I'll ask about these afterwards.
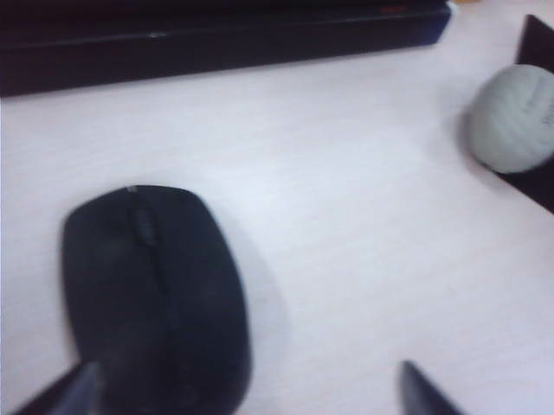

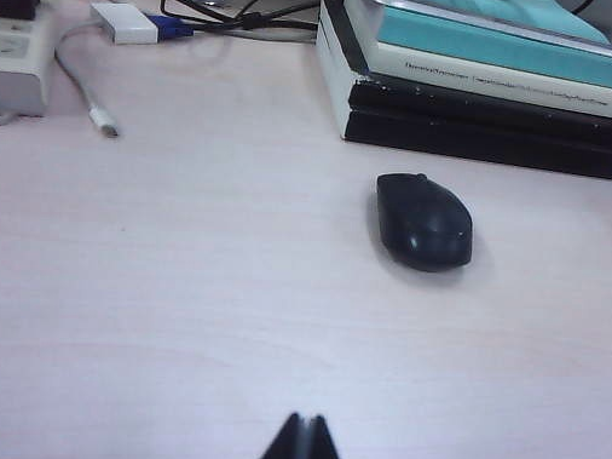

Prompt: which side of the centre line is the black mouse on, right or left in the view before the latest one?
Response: left

